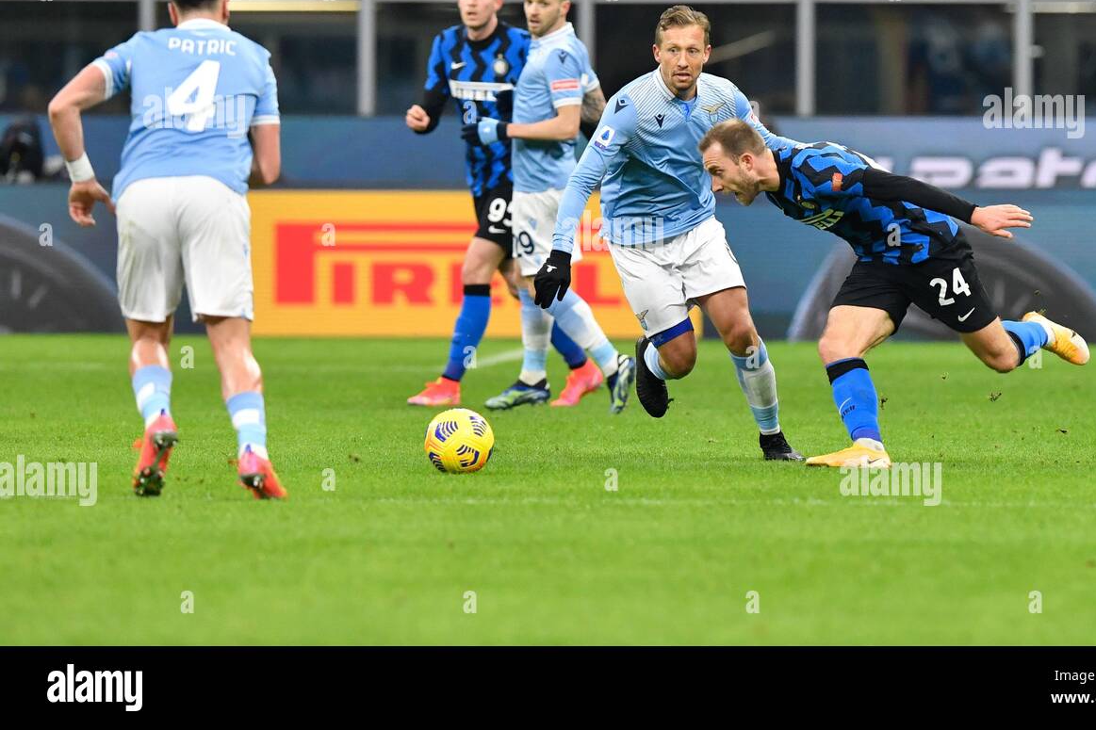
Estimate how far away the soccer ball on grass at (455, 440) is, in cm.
777.7
